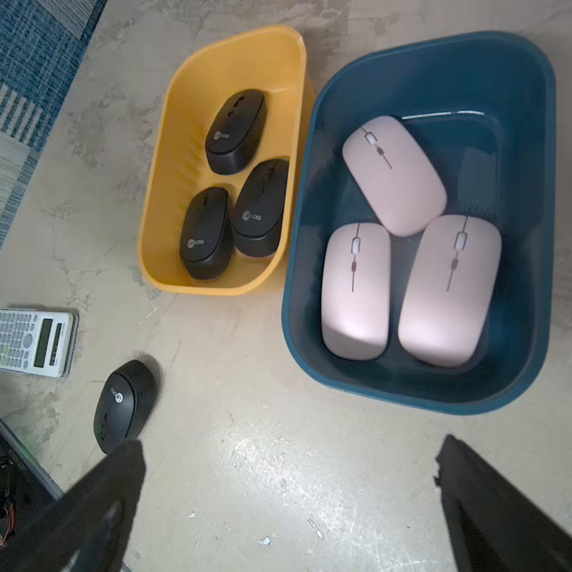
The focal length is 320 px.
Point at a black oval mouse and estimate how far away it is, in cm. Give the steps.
Position in the image: (233, 137)
Edges: (212, 123), (259, 139)
Span in pixels = √((259 − 212)² + (139 − 123)²) = 50 px
Real span ≈ 5.7 cm
Depth = focal length × real span ÷ span in pixels = 320 × 5.7 ÷ 50 = 36.5 cm
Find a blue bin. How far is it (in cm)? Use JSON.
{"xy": [468, 88], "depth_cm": 26.3}
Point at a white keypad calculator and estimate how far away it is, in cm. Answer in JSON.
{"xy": [33, 336], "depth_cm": 43.6}
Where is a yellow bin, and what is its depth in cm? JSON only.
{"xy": [261, 58], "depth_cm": 33.2}
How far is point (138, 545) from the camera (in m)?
0.330
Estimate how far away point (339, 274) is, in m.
0.273
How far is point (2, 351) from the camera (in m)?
0.456
